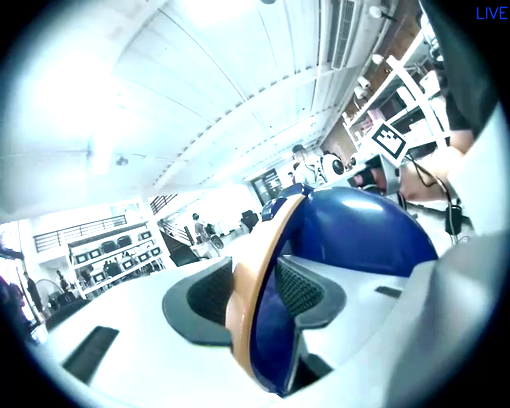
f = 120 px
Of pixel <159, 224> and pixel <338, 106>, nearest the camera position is pixel <338, 106>.
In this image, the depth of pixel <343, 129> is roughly 3.16m.
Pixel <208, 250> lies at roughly 3.05m from the camera.
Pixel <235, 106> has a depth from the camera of 1.83m.
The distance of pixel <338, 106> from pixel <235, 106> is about 3.41m.
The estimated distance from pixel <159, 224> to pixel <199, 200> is 2.76m.
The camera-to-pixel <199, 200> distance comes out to 5.27m.
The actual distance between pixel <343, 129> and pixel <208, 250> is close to 5.73m.
